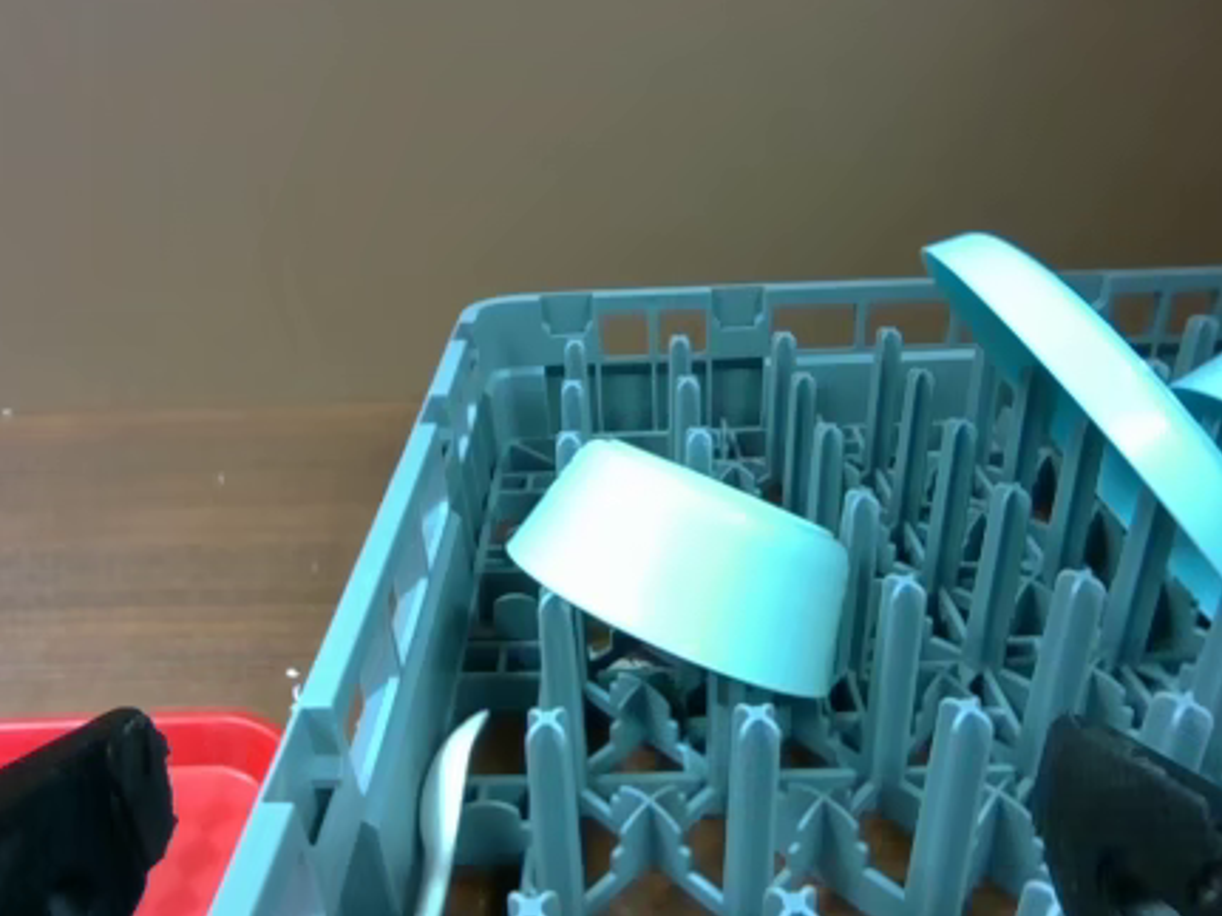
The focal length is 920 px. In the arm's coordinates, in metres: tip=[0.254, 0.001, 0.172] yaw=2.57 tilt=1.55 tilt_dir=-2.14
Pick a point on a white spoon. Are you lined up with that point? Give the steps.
White spoon: pixel (446, 798)
Spot straight below the gripper: below the picture
Error right in the picture ~ -0.053 m
Error up in the picture ~ 0.127 m
Picture right, in the arm's axes = (cos(yaw), sin(yaw)) = (cos(2.57), sin(2.57)) = (-0.841, 0.541)
Picture up, in the arm's axes = (-sin(yaw), cos(yaw)) = (-0.541, -0.841)
Move = error right * picture right + error up * picture up = -0.053 * (-0.841, 0.541) + 0.127 * (-0.541, -0.841) = (-0.024, -0.135) m
Goal = tip + move = (0.254, 0.001) + (-0.024, -0.135) = (0.230, -0.134) m
Length of the move = sqrt((-0.024)**2 + (-0.135)**2) = 0.137 m
Lined up (within 0.02 m)? 0.137 >= 0.02, so no
